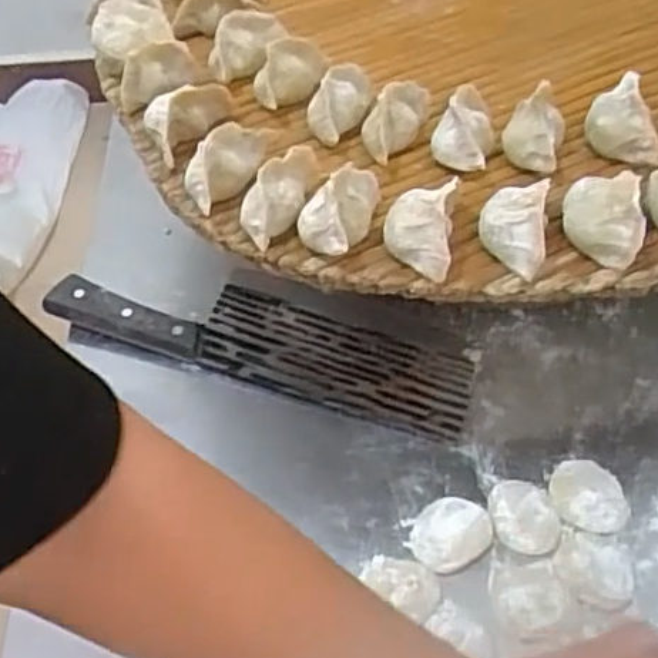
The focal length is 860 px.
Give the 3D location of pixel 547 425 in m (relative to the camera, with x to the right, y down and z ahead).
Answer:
(0.143, 0.062, 0.569)

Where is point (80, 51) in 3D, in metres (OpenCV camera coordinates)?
(-0.555, -0.618, 1.878)

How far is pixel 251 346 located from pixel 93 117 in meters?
1.536

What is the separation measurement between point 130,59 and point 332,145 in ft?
0.451

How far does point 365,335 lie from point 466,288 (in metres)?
0.187

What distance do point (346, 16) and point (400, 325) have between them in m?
0.224

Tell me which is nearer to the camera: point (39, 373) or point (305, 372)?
point (39, 373)

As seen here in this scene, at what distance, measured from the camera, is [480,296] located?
43.6 cm

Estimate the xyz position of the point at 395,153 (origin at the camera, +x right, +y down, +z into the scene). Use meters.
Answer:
(0.037, -0.100, 0.482)

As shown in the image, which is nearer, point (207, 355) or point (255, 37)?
point (255, 37)

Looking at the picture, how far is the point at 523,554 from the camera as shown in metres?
0.512

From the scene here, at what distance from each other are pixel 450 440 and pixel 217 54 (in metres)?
0.288

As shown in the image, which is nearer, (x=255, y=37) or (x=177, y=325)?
(x=255, y=37)

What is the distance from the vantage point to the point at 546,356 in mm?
608

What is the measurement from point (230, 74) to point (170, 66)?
3.7cm

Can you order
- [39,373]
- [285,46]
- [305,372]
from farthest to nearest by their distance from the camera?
1. [305,372]
2. [285,46]
3. [39,373]

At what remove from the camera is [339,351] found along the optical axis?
1.989 feet

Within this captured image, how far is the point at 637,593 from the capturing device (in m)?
0.495

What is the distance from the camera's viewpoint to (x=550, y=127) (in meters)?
0.458

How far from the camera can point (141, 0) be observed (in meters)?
0.546

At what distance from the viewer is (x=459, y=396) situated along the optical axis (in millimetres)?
586

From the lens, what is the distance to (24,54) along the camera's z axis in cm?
191.3

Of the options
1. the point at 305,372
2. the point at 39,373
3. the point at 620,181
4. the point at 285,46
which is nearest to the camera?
the point at 39,373
